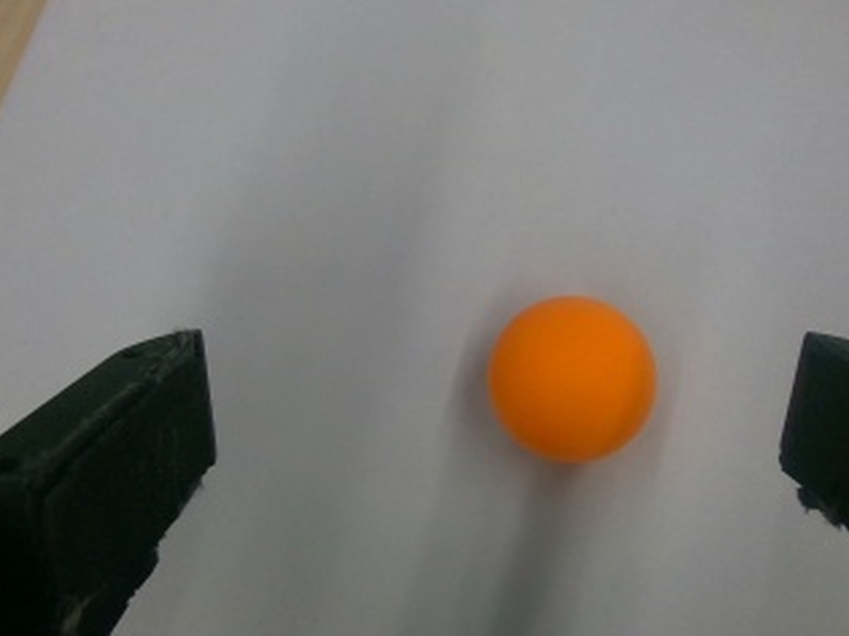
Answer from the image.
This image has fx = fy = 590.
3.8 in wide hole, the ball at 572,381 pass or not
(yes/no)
yes
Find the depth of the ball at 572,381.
0.131 m
